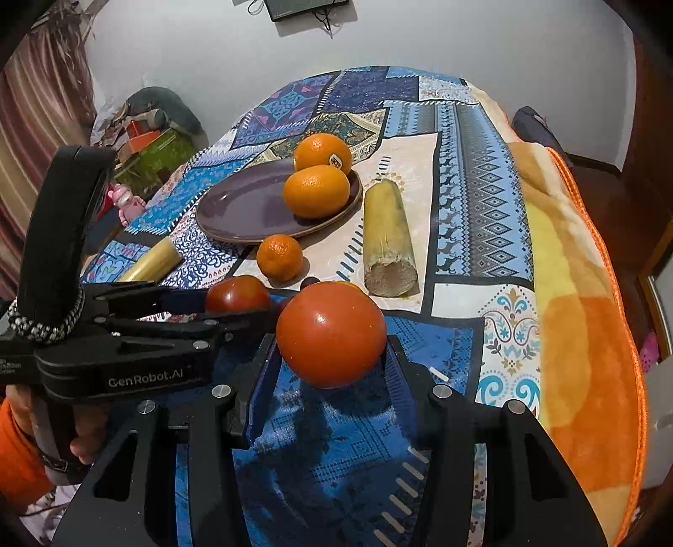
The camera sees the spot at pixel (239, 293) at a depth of 6.4 in.
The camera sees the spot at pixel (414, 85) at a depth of 16.6 in.
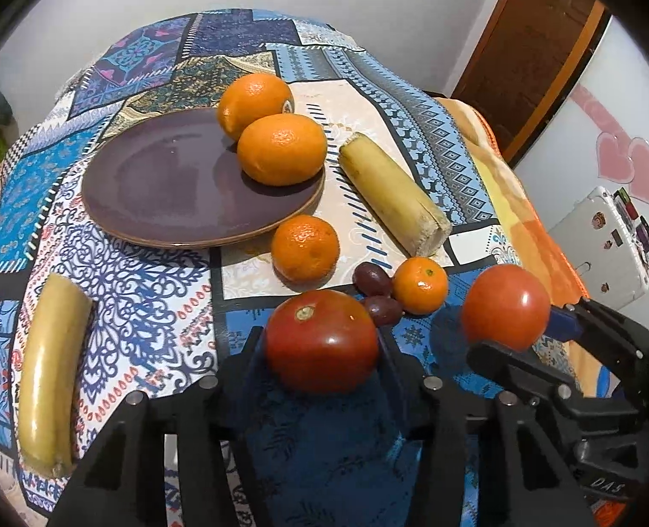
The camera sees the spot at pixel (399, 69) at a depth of 55.8 in.
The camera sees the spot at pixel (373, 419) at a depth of 4.5 in.
